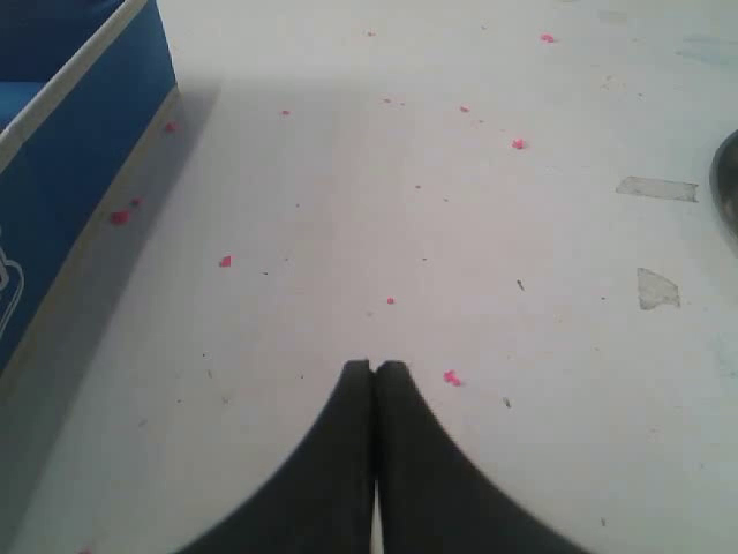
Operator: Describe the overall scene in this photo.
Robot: A pale, whitish surface is scattered with small pink and dark specks, with a couple of greyish patches toward the right. A blue open-topped container stands at the left edge, and part of a dark rounded object shows at the right edge. The black fingers of a gripper reach in from the bottom.
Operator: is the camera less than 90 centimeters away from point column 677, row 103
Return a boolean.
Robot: True
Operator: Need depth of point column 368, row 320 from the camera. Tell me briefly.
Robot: Somewhere near 29.4 centimeters.
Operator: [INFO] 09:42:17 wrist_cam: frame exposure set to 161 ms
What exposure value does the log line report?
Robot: 161 ms
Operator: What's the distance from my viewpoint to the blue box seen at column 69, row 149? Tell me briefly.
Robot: Roughly 30.6 centimeters from the viewpoint.
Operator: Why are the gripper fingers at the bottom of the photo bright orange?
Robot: They aren't orange; the gripper fingers are black.
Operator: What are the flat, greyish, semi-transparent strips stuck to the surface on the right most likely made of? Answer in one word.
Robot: Tape
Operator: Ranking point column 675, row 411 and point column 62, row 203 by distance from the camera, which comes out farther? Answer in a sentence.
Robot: Point column 62, row 203 is deeper.
